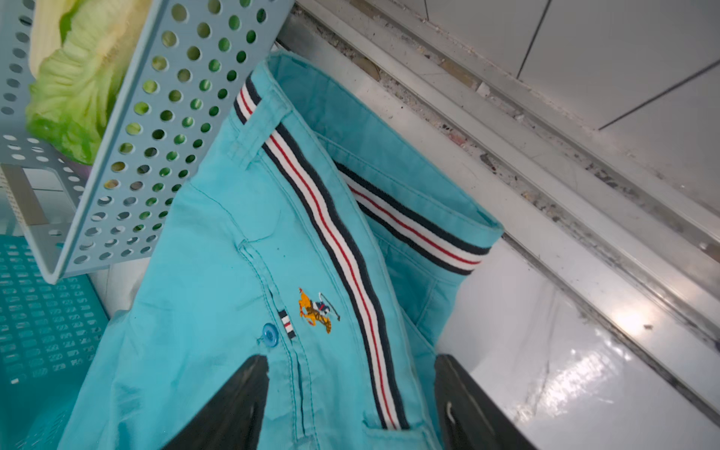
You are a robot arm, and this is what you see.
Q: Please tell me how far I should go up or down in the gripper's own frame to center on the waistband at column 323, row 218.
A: Up 3.5 centimetres
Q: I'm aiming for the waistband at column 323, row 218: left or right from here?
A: Left
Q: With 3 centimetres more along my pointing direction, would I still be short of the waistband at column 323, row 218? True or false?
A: True
